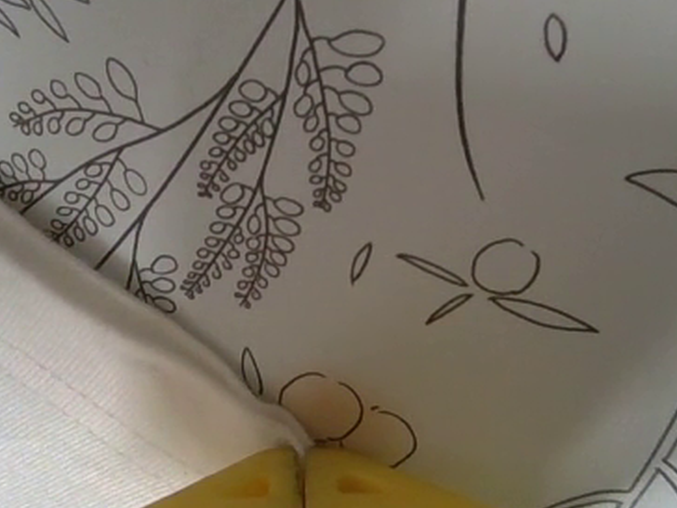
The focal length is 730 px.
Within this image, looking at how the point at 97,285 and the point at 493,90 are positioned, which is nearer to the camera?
the point at 493,90

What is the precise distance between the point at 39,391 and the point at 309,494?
0.134ft

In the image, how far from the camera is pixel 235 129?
0.074 metres

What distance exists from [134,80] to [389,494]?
2.01 inches

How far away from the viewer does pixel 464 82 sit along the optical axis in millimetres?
68

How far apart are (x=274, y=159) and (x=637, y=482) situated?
2.12 inches

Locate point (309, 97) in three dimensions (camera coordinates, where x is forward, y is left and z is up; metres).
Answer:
(0.071, 0.003, 0.016)

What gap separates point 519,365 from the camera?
80 millimetres

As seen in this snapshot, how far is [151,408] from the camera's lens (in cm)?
9.2

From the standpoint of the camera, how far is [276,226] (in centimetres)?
7.9

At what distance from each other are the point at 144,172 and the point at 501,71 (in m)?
0.039

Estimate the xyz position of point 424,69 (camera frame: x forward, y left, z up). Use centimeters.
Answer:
(6.8, -0.8, 1.7)

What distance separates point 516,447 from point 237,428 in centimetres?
3.3

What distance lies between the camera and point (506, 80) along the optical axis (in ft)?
0.219

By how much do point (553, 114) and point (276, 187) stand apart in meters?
0.028

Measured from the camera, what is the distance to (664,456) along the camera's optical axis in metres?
0.082

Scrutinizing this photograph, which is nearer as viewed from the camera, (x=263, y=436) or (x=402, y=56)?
(x=402, y=56)

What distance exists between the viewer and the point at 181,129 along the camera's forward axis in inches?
2.98

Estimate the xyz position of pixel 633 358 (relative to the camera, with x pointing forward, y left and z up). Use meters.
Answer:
(0.077, -0.030, -0.011)

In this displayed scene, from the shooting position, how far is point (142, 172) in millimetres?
79
